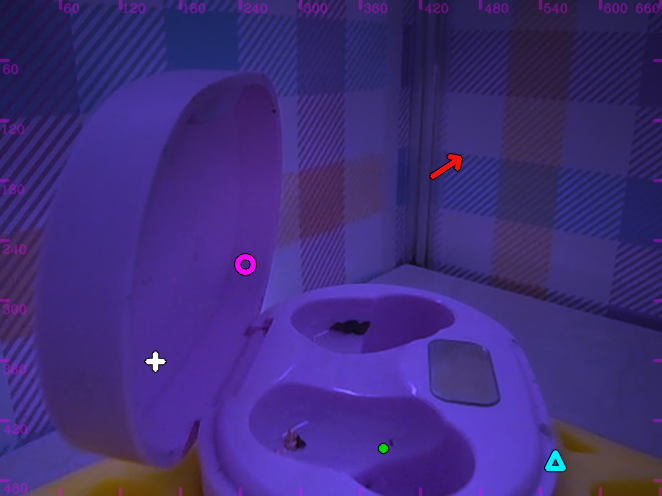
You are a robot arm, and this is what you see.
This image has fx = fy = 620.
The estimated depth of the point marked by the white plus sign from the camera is eight centimetres.
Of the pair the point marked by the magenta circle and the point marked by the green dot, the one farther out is the point marked by the magenta circle.
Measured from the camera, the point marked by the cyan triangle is seven centimetres away.
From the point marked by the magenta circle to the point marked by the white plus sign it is three centimetres.
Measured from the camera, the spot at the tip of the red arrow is ninety centimetres away.
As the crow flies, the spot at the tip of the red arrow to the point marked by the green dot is eighty-six centimetres.
